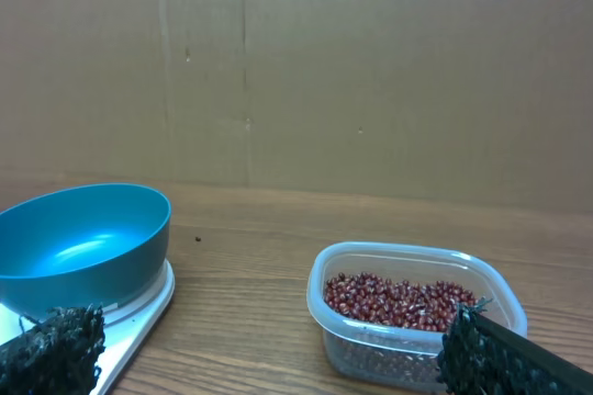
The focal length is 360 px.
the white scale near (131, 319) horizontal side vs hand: left
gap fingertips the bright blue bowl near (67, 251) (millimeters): 363
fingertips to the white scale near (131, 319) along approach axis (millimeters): 172
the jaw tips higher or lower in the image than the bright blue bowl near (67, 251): lower
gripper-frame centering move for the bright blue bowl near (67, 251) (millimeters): left 227; down 140
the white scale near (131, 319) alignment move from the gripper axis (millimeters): left 134; down 164
